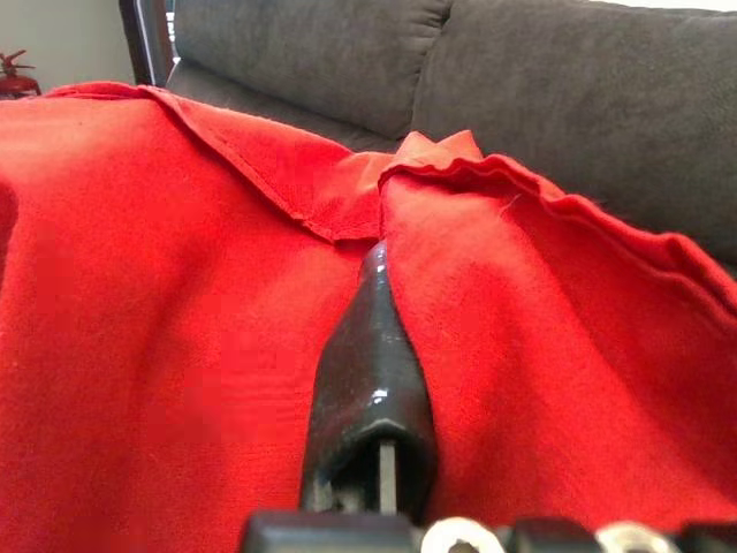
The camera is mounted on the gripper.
Of the spot at pixel [417, 69] and the spot at pixel [560, 275], the shallower in depth is the spot at pixel [560, 275].
The estimated depth of the spot at pixel [270, 409] from the camera is 7.8 centimeters.
From the look of it, the spot at pixel [397, 271] is 6.8 centimeters from the camera.
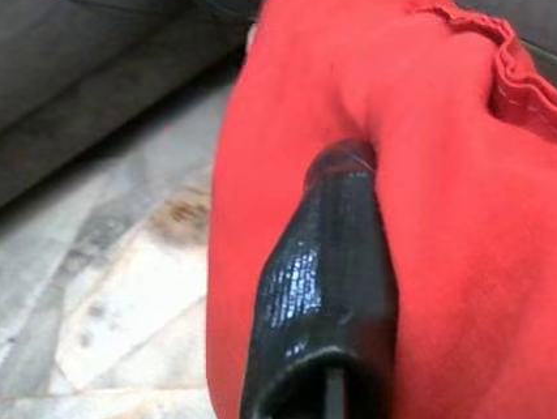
Of the spot at pixel [472, 350] and the spot at pixel [466, 18], the shallower in depth is the spot at pixel [472, 350].
The estimated depth of the spot at pixel [179, 353] from the camera is 77.8 centimeters.
From the look of it, the spot at pixel [436, 146] is 7.0 centimeters from the camera.
